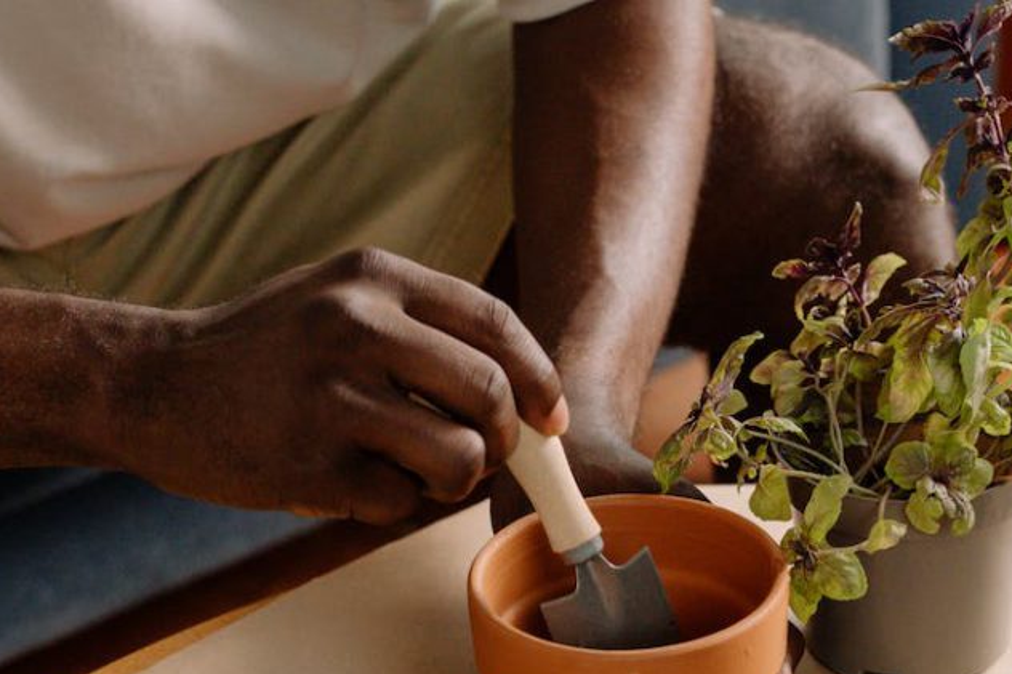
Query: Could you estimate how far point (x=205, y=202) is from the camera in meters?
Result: 1.70 metres
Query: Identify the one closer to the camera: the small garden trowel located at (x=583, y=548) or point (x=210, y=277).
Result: The small garden trowel located at (x=583, y=548)
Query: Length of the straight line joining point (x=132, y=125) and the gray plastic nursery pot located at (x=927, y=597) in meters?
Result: 0.60 metres
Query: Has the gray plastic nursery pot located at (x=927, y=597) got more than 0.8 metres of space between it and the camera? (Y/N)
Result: Y
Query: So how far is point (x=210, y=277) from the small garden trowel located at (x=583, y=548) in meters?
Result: 0.61 metres
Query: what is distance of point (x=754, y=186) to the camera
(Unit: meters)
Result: 1.74 metres
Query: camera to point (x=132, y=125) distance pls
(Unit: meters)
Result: 1.60 metres
